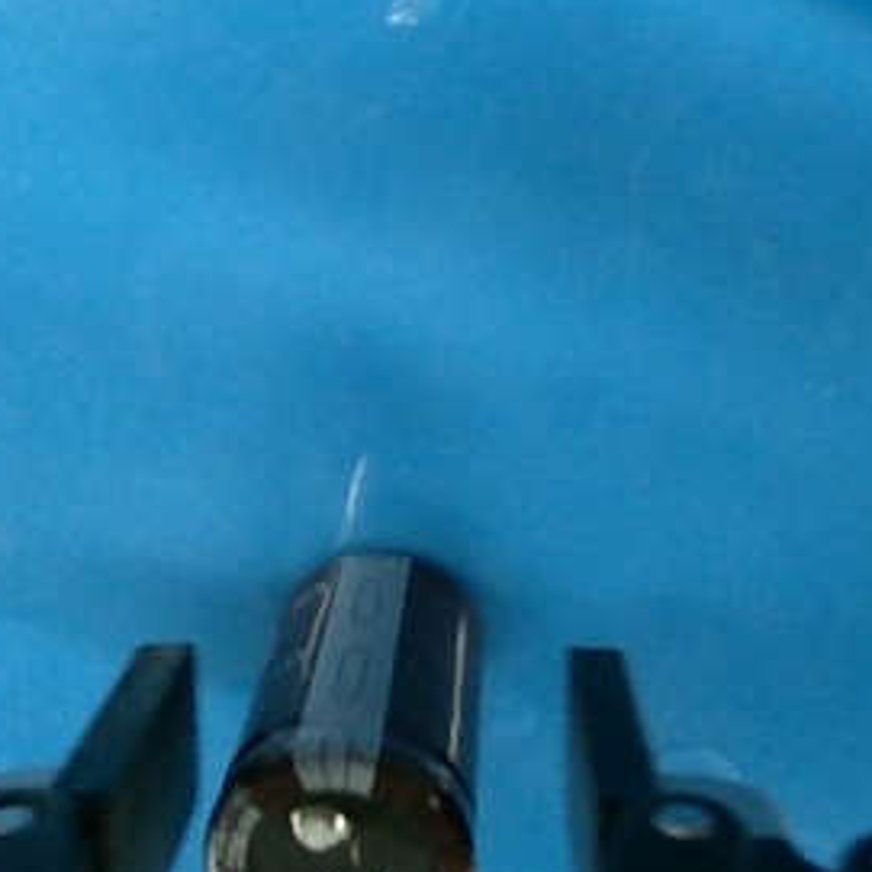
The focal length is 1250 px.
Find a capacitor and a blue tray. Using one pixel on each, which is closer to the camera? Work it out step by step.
Capacitor: pixel (349, 764), depth ≈ 13.3 cm
Blue tray: pixel (767, 242), depth ≈ 16.5 cm
Compare the depths: 13.3 < 16.5
Closer: capacitor
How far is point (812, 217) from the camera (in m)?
0.163
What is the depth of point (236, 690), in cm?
18.7
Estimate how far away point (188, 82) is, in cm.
16.1
